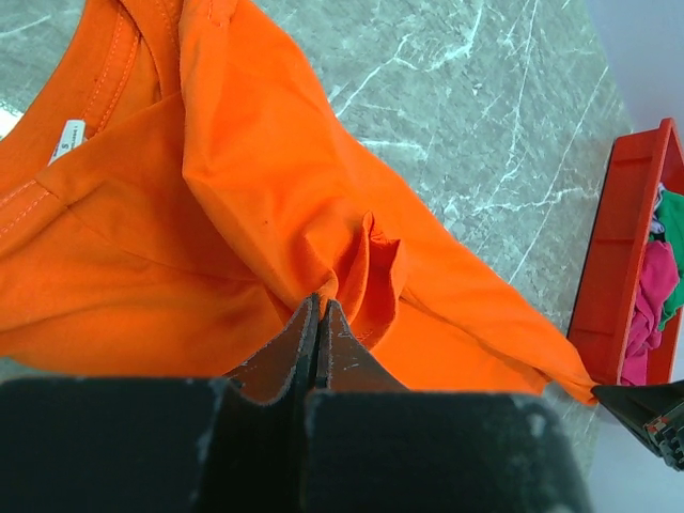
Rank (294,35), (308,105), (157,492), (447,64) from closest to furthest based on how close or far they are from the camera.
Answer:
(157,492) < (308,105) < (294,35) < (447,64)

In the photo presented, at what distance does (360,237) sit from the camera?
258 millimetres

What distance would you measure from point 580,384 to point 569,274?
0.184 meters

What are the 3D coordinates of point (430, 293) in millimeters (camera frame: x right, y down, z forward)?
(77, 29, 360)

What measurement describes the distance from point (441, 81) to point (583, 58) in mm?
351

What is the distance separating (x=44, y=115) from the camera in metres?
0.197

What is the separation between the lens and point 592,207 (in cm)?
65.3

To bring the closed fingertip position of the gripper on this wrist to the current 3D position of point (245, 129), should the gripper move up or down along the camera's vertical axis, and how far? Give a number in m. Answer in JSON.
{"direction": "up", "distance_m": 0.087}

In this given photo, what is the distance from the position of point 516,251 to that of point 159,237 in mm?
416

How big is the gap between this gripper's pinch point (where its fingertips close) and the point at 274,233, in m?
0.081

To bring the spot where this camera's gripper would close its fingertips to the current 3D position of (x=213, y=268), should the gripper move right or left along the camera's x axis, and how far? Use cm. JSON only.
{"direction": "left", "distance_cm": 7.0}

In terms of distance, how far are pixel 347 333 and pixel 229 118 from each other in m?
0.160

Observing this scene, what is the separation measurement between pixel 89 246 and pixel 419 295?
24.5cm

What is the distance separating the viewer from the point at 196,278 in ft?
0.800

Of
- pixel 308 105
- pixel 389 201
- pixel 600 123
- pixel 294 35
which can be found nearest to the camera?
pixel 308 105

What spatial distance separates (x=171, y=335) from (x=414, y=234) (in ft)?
0.655

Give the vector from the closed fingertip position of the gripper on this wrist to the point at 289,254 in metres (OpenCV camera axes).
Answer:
(-0.021, -0.020, 0.071)

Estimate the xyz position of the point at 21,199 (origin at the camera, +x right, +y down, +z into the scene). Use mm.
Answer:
(-136, -26, 176)

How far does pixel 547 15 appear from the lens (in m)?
0.524

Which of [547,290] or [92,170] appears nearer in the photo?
[92,170]

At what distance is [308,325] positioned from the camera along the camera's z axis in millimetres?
114

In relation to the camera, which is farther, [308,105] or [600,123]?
[600,123]

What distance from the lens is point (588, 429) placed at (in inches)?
27.46

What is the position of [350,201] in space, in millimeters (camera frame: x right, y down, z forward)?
(6, -37, 267)

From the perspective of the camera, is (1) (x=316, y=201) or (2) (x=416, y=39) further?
(2) (x=416, y=39)

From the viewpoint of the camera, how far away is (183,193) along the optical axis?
0.232m

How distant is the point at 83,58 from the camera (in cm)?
20.6
